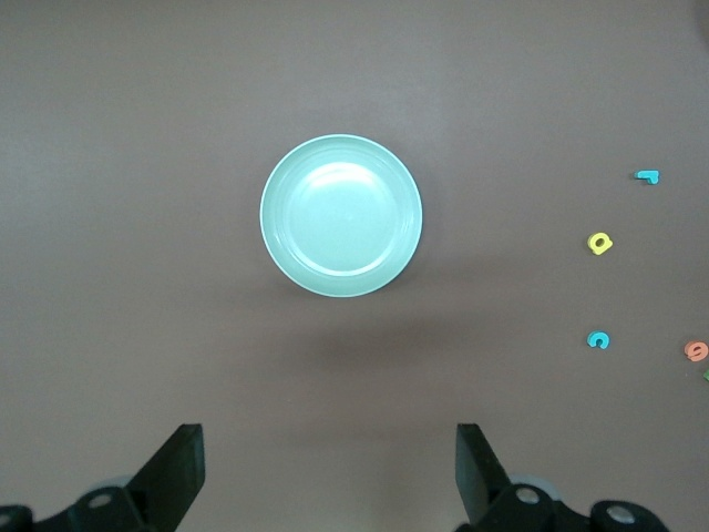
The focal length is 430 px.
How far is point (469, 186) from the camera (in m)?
0.534
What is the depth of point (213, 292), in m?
0.570
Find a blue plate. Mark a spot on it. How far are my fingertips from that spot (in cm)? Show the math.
Where the fingertips would meet: pixel (331, 433), depth ≈ 16.4 cm
Blue plate: pixel (340, 202), depth ≈ 53.5 cm
Ahead = object depth - fingertip depth = 53.5 - 16.4 = 37.1 cm
Right of the fingertips ≈ -1.1 cm
Down from the fingertips ≈ -14.8 cm
Distance = sqrt(ahead^2 + right^2 + down^2) = sqrt(37.1^2 + (-1.1)^2 + (-14.8)^2) = 40.0 cm
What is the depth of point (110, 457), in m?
0.621
